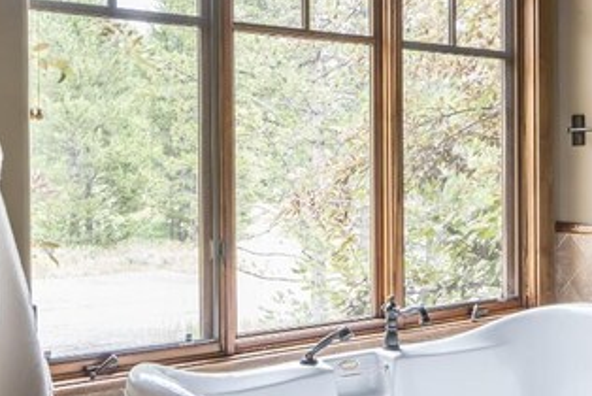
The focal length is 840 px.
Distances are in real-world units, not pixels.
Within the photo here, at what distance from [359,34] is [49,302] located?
4.42ft

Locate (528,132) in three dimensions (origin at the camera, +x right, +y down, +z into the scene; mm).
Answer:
(941, -265, 3344)

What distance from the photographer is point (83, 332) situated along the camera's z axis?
97.8 inches

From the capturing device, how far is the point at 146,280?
2.56 meters

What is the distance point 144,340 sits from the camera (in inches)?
101

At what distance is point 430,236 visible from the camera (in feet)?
10.3

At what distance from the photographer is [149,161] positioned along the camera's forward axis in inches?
101

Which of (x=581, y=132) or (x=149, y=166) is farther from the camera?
(x=581, y=132)

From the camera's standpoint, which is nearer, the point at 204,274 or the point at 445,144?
the point at 204,274

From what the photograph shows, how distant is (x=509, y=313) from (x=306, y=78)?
126 centimetres

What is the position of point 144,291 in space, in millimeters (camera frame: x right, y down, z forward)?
(-450, 281, 2565)

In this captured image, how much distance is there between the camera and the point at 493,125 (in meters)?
3.31

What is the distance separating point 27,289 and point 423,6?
207 cm

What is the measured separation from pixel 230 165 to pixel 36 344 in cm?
127

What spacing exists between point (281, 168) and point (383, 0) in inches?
28.2

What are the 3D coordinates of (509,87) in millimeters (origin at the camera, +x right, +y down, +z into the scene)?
(864, -446, 3360)

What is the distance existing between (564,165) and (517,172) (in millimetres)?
211

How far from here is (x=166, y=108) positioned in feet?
8.49

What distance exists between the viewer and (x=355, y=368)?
2.61 meters

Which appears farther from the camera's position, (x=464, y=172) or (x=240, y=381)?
(x=464, y=172)

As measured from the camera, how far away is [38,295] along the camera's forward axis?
2.42 meters
